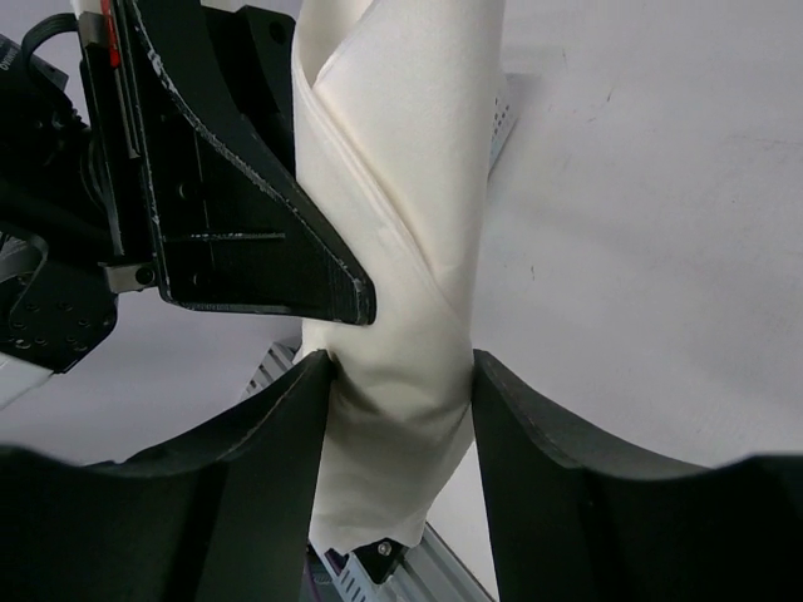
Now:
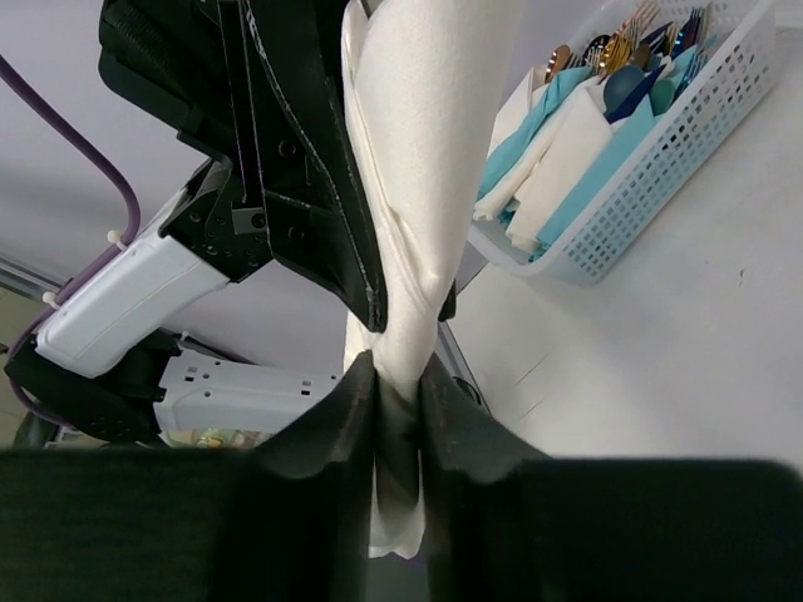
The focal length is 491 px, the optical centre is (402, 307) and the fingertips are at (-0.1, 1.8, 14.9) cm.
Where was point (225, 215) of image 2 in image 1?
[40, 299]
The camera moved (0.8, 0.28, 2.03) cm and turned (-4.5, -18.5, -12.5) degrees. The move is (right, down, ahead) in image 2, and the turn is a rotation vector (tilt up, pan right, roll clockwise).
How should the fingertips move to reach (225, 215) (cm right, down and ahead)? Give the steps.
Match in image 1: (40, 299)
Lens distortion: too large to triangulate
Depth by eye ≈ 27.2 cm
Right of the camera = (x - centre x) · depth / focal length = (225 - 402) · 27.2 / 491 = -9.8 cm
Down from the camera = (y - centre y) · depth / focal length = (215 - 307) · 27.2 / 491 = -5.1 cm
Offset = (right, down, depth) - fingertips = (-9.8, -5.1, 27.2) - (-0.1, 1.8, 14.9) = (-9.7, -6.9, 12.3) cm
Between the fingers? no
